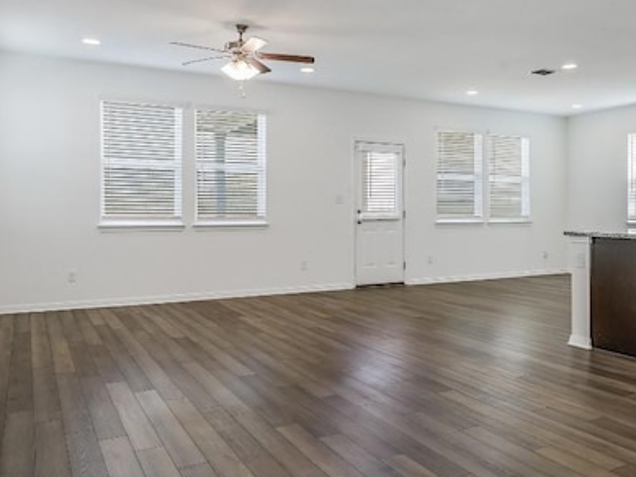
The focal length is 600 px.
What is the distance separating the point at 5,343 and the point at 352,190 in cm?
470

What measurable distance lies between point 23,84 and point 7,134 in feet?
1.90

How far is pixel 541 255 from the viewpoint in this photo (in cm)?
1017

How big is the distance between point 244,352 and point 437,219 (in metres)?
5.13

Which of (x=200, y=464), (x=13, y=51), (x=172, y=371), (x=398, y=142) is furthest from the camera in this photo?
(x=398, y=142)

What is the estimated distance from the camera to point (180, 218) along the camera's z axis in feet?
24.9

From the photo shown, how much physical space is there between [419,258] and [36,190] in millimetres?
5125

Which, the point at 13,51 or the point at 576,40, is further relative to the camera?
the point at 13,51

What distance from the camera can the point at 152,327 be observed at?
5.94 m

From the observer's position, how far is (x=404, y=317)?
20.4 feet

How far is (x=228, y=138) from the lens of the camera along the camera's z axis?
7.82 metres

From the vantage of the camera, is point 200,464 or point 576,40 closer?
point 200,464

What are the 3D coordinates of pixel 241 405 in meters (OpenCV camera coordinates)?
(-0.42, 0.95, 3.53)

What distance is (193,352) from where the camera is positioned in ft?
16.1

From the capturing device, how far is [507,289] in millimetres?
8229

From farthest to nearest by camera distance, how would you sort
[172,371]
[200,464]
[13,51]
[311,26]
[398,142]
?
[398,142], [13,51], [311,26], [172,371], [200,464]

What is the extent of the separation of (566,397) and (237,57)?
381 cm

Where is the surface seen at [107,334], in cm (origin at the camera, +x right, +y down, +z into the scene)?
(-185, 85, 568)

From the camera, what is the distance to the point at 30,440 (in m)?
3.16

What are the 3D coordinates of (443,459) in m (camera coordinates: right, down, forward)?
(0.57, 0.99, 2.68)

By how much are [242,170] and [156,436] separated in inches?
203

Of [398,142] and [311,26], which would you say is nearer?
[311,26]

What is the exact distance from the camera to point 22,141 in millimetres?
6879
